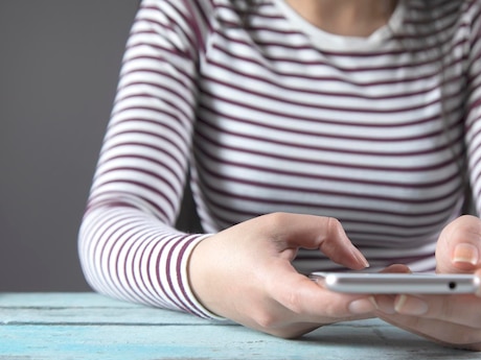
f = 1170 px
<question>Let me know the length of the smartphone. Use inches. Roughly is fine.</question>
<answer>~6 inches.</answer>
